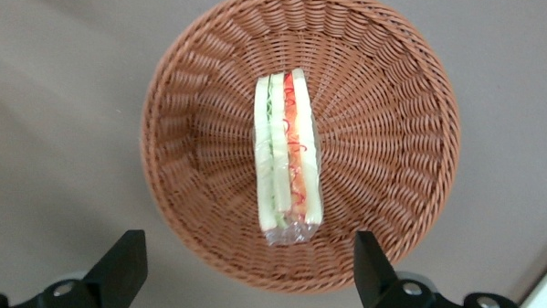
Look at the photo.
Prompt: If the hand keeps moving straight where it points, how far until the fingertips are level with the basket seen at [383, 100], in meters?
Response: Still 0.200m.

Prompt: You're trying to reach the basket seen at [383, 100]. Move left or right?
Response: Right!

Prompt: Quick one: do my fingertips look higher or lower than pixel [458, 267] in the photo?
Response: In the photo, the fingertips appear higher than pixel [458, 267].

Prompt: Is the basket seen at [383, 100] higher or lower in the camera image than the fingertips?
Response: The basket seen at [383, 100] is higher in the camera image.

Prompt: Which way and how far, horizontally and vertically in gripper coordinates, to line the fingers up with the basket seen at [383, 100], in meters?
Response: Go 0.117m to the right and 0.042m up.

